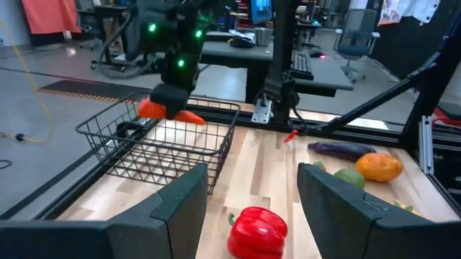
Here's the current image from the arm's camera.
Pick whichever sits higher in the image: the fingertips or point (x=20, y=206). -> In the image, the fingertips appear higher than point (x=20, y=206).
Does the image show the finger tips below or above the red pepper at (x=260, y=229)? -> The finger tips appear above the red pepper at (x=260, y=229) in the image.
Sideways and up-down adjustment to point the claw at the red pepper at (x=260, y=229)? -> 2.8 cm right and 18.3 cm down.
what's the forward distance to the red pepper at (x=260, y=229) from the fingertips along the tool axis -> Estimated 16.3 cm.
